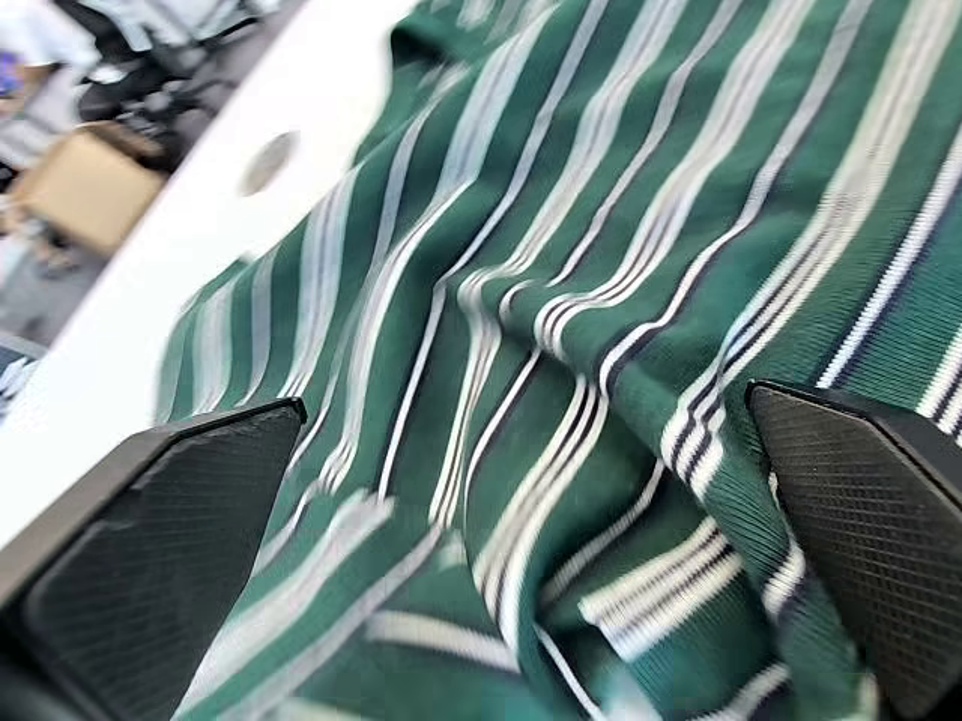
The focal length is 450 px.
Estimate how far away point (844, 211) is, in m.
0.11
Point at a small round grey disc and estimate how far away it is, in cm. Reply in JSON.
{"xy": [268, 161], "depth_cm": 33.5}
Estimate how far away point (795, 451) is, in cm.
7.9
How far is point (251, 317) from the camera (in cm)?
22.8
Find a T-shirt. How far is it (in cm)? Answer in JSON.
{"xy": [612, 211], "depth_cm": 15.2}
